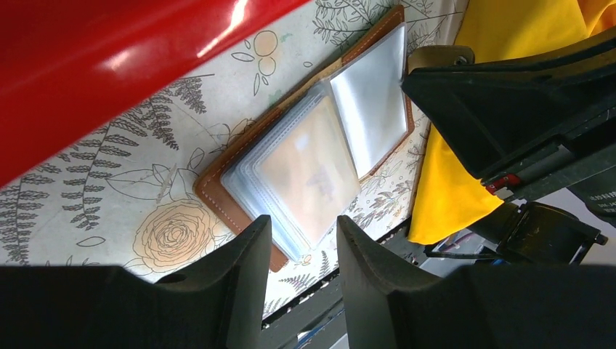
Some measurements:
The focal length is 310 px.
Question: Which way should the end effector shift to line up with the brown cover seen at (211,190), left or right? Answer in a sentence.
Answer: To bring the tool in line with the brown cover, nudge it left.

Question: What's the along-axis gap between the gripper tips and the brown cover? Answer in a sentence.
Answer: Moving straight along its axis, the tool tip reaches the level of the brown cover after 0.4 inches.

